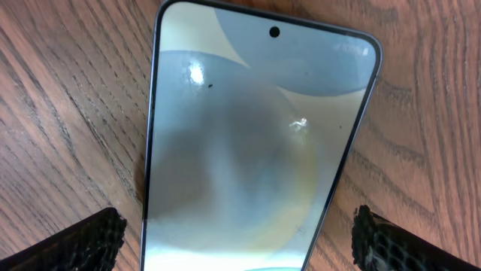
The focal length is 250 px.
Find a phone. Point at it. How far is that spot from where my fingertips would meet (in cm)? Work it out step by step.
Where the fingertips would meet: at (238, 222), depth ≈ 9.5 cm
Phone: at (264, 75), depth ≈ 8.5 cm
Forward = object depth - fingertip depth = 8.5 - 9.5 = -1.0 cm
Right of the fingertips ≈ 0.9 cm
Down from the fingertips ≈ -5.5 cm
Distance = sqrt(forward^2 + right^2 + down^2) = sqrt((-1.0)^2 + 0.9^2 + (-5.5)^2) = 5.7 cm
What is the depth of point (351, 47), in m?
0.084
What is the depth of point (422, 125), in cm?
10.2
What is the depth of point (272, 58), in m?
0.083
